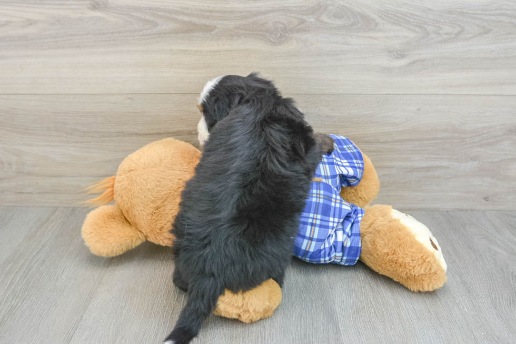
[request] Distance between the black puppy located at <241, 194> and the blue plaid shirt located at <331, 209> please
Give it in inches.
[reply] 6.4 inches.
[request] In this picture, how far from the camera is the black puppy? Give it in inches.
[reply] 21.4 inches.
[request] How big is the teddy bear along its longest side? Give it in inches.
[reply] 20.6 inches.
